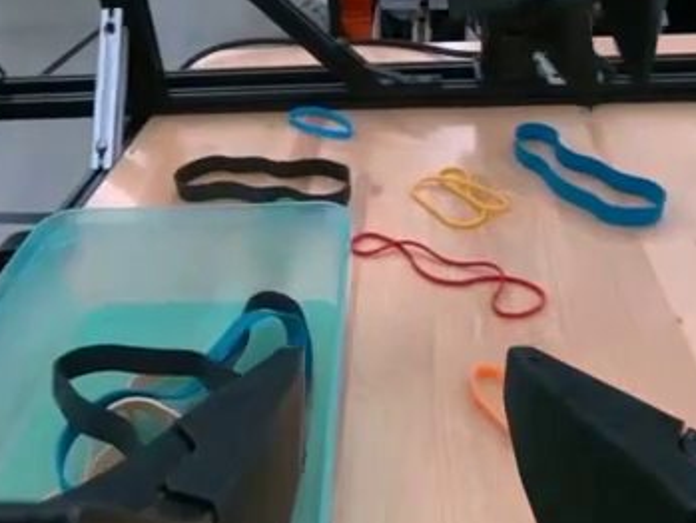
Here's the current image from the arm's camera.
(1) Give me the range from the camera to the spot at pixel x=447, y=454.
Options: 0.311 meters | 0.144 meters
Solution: 0.311 meters
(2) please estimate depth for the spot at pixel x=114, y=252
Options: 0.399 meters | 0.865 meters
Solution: 0.399 meters
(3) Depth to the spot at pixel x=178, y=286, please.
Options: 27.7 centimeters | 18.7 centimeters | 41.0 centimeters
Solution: 41.0 centimeters
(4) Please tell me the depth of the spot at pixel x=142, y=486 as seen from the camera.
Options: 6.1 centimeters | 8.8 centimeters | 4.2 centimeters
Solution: 6.1 centimeters
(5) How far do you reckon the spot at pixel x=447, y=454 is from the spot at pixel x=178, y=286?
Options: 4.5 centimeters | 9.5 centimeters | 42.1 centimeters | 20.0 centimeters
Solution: 20.0 centimeters
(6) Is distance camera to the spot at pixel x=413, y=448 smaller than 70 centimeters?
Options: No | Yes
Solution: Yes
